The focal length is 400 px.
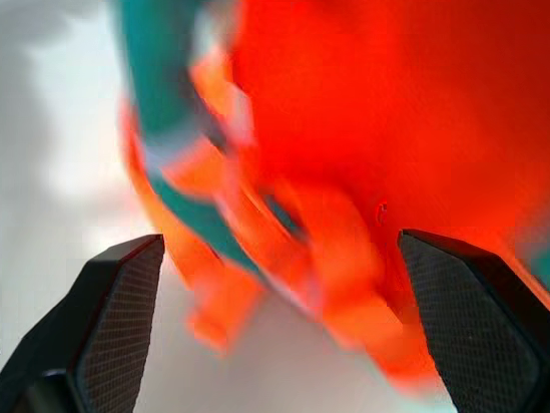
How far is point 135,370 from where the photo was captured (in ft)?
0.253

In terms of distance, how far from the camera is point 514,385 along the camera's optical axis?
0.209 feet

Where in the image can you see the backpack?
[359,119]

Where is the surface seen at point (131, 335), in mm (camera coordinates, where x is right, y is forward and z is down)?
(-28, 76, 26)

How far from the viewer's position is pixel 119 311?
70 millimetres

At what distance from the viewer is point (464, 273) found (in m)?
0.074

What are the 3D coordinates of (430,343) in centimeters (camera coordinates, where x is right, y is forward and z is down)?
(3.5, 9.1, 3.1)

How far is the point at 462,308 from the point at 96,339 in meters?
0.066

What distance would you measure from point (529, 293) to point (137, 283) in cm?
7.3

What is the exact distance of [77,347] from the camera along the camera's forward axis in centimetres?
5.7

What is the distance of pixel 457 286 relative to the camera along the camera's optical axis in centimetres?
7.7

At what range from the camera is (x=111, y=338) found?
0.218 ft

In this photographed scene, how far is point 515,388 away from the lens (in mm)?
64
